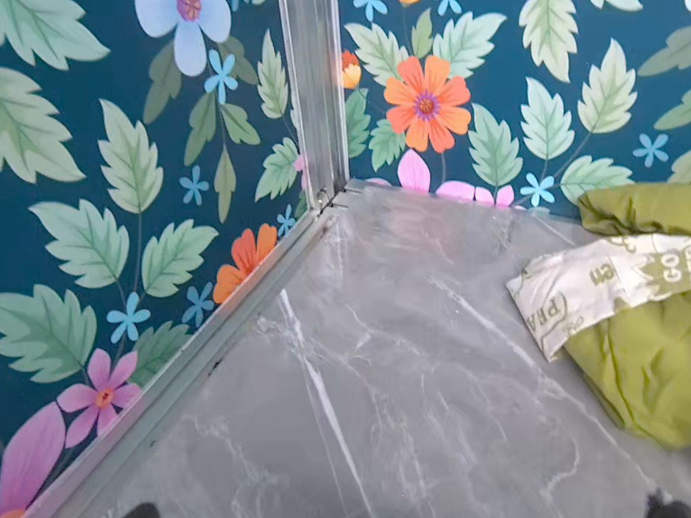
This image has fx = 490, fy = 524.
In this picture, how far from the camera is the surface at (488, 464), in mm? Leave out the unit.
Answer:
256
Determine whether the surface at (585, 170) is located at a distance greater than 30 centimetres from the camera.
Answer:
Yep.
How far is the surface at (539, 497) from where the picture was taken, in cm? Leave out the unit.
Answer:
23.9
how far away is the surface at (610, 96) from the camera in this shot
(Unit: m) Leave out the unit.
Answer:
0.388
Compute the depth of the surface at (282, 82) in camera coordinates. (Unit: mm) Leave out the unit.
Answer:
481
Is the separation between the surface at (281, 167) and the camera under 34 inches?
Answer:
Yep.
